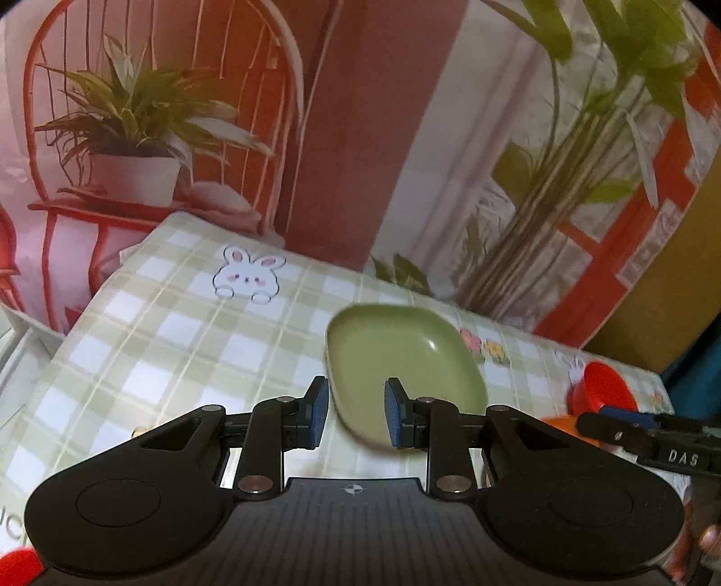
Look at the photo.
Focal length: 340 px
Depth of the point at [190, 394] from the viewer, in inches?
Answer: 9.5 inches
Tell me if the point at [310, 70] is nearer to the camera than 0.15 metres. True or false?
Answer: false
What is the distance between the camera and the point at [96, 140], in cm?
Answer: 29.8 centimetres
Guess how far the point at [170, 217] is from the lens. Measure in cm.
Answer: 39.7 centimetres
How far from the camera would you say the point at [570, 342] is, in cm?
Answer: 47.4 centimetres
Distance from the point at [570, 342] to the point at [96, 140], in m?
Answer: 0.764 metres
